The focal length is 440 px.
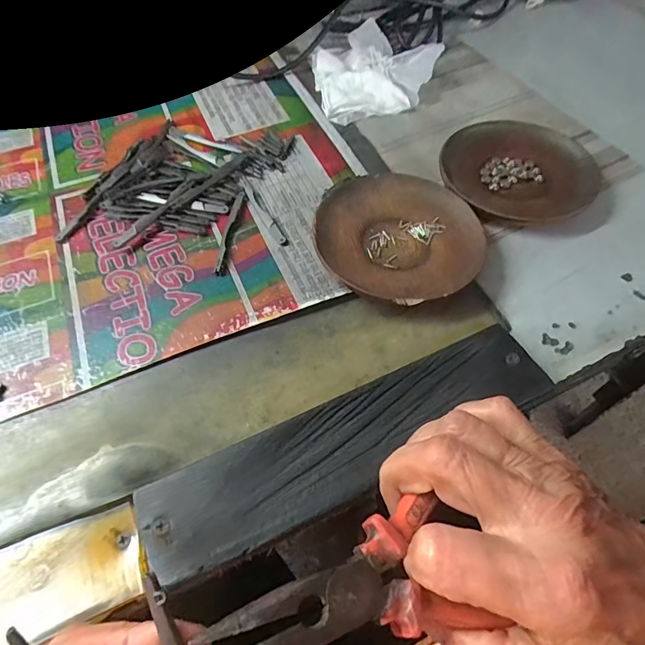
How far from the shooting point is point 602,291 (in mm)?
300

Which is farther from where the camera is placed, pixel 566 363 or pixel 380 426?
pixel 566 363

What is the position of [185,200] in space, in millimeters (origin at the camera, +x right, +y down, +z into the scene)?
(-104, -92, 335)

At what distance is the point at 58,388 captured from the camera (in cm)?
26.1

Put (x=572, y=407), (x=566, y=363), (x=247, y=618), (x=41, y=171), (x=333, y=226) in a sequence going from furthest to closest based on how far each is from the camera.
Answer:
1. (x=572, y=407)
2. (x=41, y=171)
3. (x=333, y=226)
4. (x=566, y=363)
5. (x=247, y=618)

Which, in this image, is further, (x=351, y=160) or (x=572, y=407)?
(x=572, y=407)

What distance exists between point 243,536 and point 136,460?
0.234 feet

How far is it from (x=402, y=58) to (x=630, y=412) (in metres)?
0.89

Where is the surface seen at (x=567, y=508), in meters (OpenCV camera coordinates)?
(0.085, 0.064, 0.154)

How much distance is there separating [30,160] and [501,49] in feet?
1.57

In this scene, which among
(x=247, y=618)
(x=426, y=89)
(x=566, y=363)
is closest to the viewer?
(x=247, y=618)

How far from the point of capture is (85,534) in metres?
0.22

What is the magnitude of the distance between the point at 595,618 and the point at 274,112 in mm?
411

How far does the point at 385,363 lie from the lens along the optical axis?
0.881ft

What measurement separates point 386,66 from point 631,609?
0.44m

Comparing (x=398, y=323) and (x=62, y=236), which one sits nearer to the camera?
(x=398, y=323)

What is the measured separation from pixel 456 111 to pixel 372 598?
1.297ft

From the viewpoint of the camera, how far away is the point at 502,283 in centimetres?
30.1

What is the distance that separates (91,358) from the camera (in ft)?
0.89

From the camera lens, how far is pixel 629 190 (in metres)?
0.34

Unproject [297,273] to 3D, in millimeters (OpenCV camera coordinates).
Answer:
(-17, -33, 302)

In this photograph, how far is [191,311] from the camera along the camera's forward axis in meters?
0.29

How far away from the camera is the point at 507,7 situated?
0.51 meters
